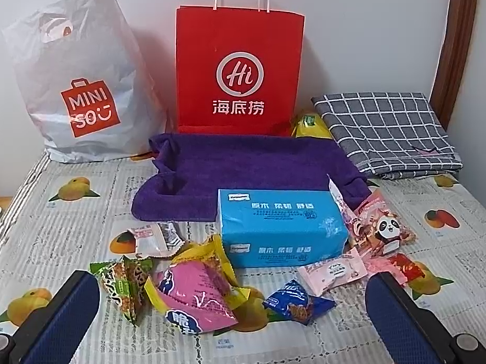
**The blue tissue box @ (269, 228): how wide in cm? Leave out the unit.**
9.7

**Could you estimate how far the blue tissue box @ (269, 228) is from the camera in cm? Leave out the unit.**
36.1

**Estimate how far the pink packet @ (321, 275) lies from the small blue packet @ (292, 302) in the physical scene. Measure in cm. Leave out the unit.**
5.4

